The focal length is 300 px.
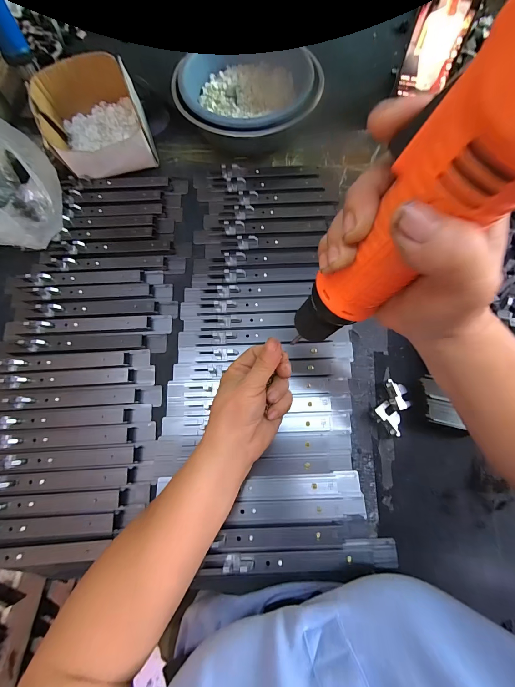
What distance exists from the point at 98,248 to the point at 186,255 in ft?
0.402

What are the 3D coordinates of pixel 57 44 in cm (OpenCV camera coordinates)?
(-37.4, -55.9, 55.2)

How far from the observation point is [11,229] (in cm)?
37.0

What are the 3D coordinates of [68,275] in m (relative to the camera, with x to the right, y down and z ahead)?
(-0.258, -0.092, 0.402)

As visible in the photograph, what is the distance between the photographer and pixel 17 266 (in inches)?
16.81

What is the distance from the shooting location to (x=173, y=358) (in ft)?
1.227

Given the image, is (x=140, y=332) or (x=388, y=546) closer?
(x=388, y=546)

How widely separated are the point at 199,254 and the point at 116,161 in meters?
0.194

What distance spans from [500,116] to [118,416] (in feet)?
1.229

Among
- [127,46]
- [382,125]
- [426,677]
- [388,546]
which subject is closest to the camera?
[382,125]

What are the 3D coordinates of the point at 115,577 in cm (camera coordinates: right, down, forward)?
(-10.6, 17.4, 22.0)

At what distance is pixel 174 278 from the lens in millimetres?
414

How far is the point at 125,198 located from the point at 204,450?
0.395 m

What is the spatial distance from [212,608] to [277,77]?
750mm

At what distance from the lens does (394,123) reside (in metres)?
0.113

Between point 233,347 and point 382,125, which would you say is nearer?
point 382,125

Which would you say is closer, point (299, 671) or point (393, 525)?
point (299, 671)

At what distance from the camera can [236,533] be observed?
0.966 feet

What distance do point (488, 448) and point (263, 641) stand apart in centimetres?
21.2

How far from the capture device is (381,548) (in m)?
0.292

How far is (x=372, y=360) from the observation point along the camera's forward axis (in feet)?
1.213

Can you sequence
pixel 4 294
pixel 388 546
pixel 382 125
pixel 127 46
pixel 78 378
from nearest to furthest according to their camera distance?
pixel 382 125, pixel 388 546, pixel 78 378, pixel 4 294, pixel 127 46

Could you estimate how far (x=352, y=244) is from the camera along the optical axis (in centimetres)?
14.5
